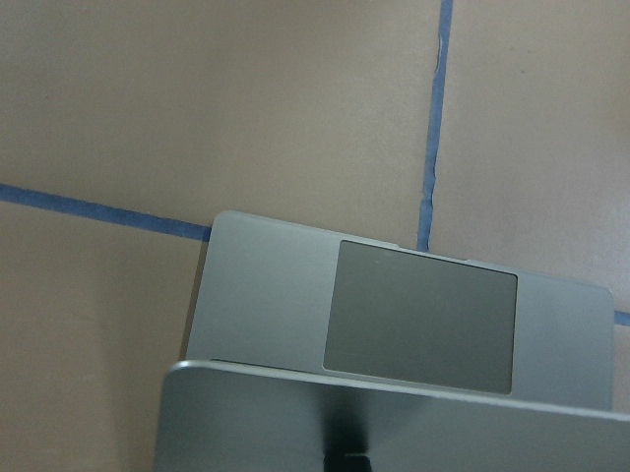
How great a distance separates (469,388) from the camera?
313 mm

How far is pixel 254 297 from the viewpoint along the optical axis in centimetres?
29.1

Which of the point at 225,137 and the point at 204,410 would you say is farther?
the point at 225,137

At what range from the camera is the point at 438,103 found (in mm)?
357

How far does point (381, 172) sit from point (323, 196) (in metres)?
0.049

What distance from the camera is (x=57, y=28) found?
0.986 feet

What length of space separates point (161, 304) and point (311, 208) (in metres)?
0.116

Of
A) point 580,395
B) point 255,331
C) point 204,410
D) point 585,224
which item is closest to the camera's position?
point 204,410

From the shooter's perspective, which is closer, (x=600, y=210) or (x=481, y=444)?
(x=481, y=444)

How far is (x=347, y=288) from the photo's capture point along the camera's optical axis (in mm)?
306

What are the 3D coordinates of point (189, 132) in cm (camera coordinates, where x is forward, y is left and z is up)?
(30.9, 8.5, 7.2)

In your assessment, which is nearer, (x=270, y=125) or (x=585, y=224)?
(x=270, y=125)

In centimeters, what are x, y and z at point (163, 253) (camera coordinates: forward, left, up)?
(29.1, 9.6, -0.9)

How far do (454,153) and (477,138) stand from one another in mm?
26

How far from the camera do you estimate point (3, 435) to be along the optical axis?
25.5cm

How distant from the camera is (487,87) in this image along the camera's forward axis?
0.371 meters

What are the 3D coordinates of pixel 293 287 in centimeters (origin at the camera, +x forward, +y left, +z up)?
(29.8, 1.4, -3.2)

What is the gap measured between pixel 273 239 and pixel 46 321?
0.468ft

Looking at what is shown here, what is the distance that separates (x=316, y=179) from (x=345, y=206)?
0.028m

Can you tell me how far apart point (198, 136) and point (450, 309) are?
0.211 m

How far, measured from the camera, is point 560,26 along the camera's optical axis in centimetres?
40.0

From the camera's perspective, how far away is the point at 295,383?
0.135m

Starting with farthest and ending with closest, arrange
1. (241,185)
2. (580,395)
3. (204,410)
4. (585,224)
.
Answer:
(585,224) → (580,395) → (241,185) → (204,410)
